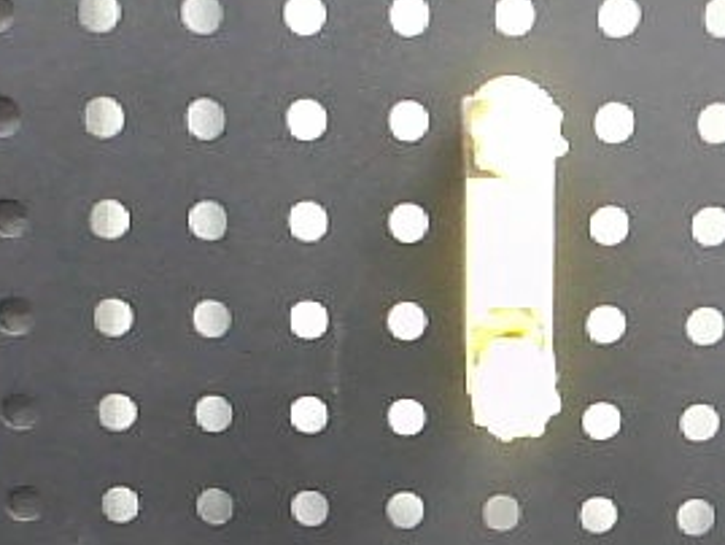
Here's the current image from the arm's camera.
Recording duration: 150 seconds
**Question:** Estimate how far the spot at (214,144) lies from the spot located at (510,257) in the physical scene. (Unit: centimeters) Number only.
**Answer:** 5.0

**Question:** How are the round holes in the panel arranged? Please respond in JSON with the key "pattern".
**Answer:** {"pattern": "regular grid of rows and columns"}

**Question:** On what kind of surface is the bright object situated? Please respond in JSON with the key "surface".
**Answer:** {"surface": "dark grey perforated panel"}

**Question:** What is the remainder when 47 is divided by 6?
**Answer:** The remainder when 47 is divided by 6 is 5.

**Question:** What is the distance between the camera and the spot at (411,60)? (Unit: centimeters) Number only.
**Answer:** 20.7

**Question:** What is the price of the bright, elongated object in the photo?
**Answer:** The price of the object cannot be determined from the photo.

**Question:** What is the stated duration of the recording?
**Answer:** The stated duration of the recording is 150 seconds.

